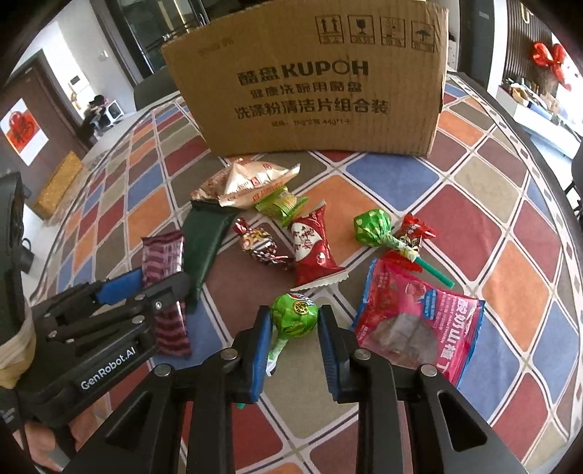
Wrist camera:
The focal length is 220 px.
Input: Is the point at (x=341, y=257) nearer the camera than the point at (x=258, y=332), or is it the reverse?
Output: the point at (x=258, y=332)
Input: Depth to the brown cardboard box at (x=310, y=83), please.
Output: 13.8 cm
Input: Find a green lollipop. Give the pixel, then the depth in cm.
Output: (x=296, y=315), 10.8 cm
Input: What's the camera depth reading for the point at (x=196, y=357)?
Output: 13.5 cm
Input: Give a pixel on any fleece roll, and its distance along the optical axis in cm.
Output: This photo doesn't show any fleece roll.
